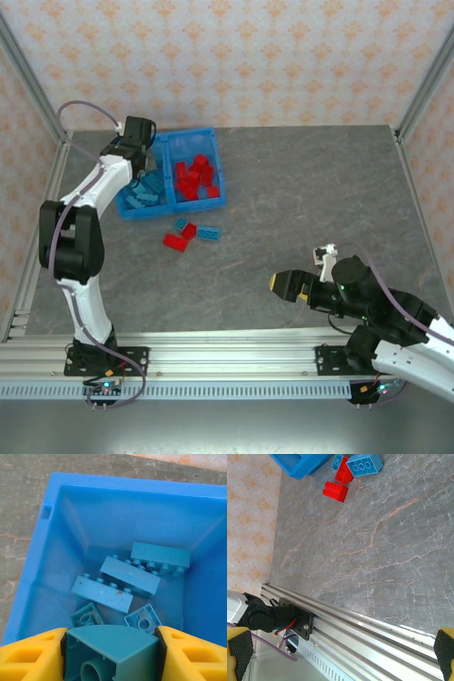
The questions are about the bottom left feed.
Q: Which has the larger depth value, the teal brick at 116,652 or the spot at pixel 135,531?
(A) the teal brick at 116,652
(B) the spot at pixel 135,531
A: B
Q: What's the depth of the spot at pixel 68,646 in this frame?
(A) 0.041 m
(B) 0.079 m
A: B
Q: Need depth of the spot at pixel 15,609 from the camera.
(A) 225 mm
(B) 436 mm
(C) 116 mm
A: C
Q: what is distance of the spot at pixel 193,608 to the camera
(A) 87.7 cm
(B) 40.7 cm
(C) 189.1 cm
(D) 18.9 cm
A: D
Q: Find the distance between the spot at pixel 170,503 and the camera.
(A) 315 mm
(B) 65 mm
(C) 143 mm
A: C
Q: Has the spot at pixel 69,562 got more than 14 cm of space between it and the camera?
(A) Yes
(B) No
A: A
